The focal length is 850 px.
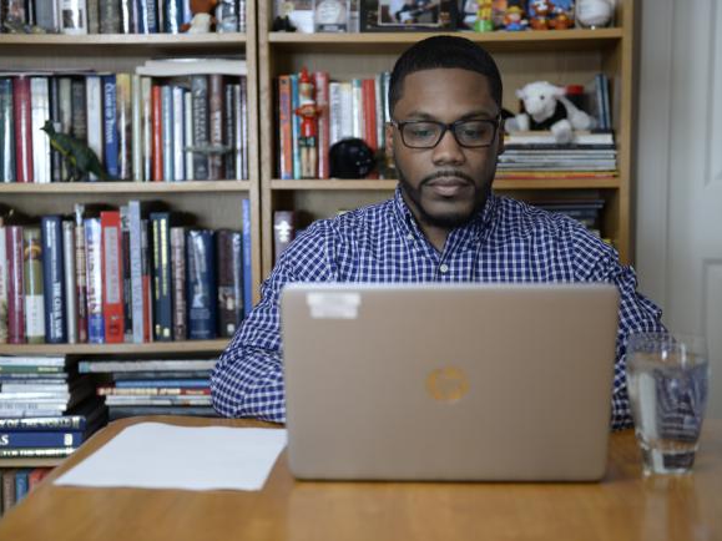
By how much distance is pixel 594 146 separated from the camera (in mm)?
2144

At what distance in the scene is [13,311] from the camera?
2184 mm

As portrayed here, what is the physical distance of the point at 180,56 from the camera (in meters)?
2.34

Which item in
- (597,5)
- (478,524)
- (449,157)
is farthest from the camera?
(597,5)

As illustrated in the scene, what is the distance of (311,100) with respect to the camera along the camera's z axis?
2.19m

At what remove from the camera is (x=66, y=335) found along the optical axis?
2.20m

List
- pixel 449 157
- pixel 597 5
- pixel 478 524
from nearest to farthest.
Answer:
pixel 478 524, pixel 449 157, pixel 597 5

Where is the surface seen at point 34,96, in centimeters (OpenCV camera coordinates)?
(-84, -45, 220)

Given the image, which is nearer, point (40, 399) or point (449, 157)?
point (449, 157)

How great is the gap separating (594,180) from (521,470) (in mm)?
1398

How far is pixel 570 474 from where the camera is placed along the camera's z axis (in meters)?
0.87

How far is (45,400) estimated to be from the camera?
2176mm

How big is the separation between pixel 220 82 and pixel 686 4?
131cm

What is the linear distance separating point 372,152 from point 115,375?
2.93ft

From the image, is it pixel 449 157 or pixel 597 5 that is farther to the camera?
pixel 597 5

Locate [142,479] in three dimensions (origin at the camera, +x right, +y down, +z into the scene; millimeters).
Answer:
(-230, 220, 899)

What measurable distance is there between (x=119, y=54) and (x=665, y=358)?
188cm

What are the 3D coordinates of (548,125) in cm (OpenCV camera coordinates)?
(48, -38, 221)

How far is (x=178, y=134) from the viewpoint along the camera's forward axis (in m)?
2.22

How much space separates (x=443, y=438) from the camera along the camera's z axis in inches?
33.7

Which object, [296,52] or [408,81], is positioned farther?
[296,52]

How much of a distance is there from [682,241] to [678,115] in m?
0.36

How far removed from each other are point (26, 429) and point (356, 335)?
1.60 metres
